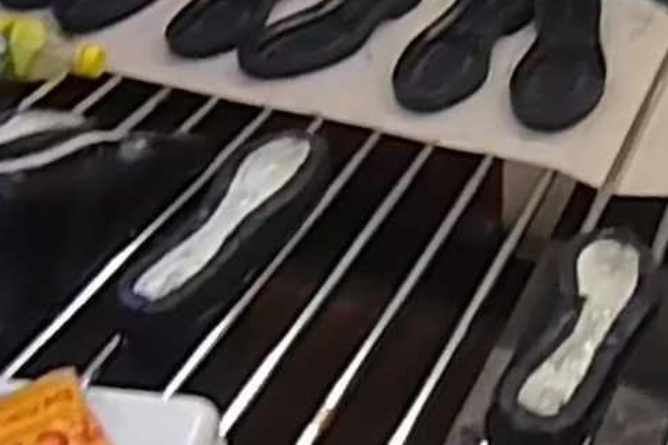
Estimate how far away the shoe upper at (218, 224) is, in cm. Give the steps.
Endpoints: (306, 133), (152, 305)
Physical size ≈ 18.2 cm
Size in the image = √((306 − 152)² + (305 − 133)²) = 231 px
Focal length ≈ 1070 px
Distance = focal length × physical size / size in the image = 1070 × 18.2 / 231 = 84.3 cm
